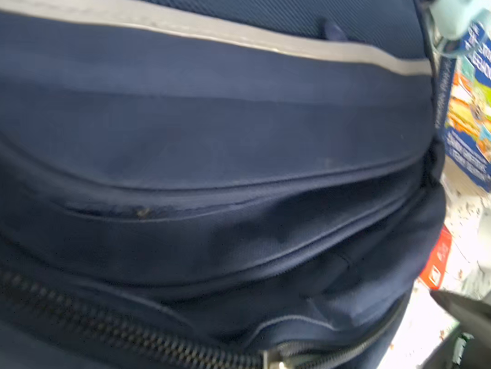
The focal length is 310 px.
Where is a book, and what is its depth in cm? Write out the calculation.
Location: (474, 78)
Edges: (459, 171), (480, 45)
Size in the image = √((480 - 459)² + (171 - 45)²) = 128 px
Actual size ≈ 17.5 cm
Depth = focal length × actual size / size in the image = 310 × 17.5 / 128 = 42.4 cm
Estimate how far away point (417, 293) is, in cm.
38.4
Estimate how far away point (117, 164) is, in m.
0.080
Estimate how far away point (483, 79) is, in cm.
42.6
